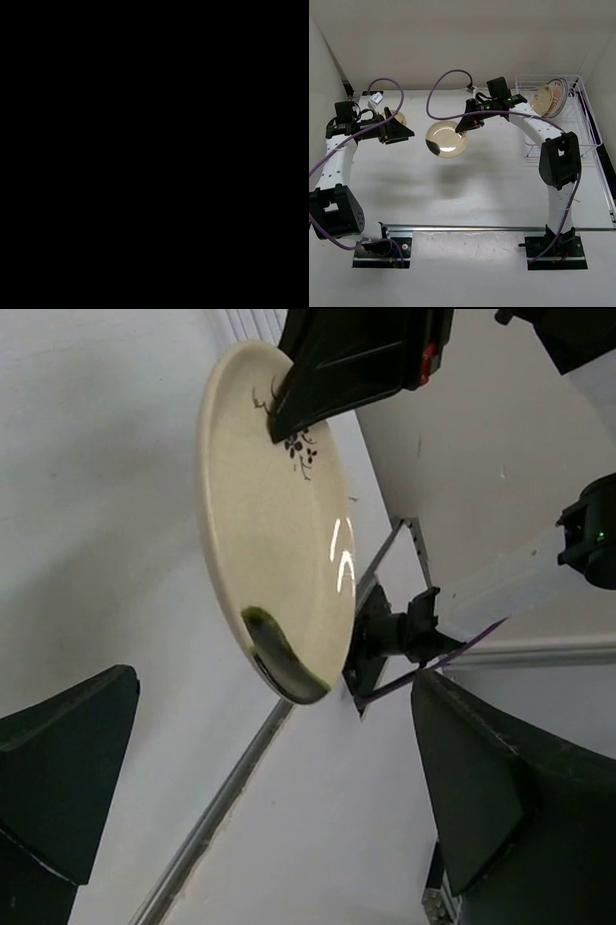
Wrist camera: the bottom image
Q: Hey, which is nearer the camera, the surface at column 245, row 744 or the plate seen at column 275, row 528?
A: The plate seen at column 275, row 528.
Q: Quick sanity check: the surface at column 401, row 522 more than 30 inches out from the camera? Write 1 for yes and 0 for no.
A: 1
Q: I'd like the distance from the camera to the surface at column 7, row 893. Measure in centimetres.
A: 8.2 centimetres.
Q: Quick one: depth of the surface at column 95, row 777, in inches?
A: 4.6 inches.
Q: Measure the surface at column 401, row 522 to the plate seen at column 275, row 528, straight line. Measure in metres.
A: 0.785 metres.
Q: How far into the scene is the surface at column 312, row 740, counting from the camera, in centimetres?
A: 60.5 centimetres.
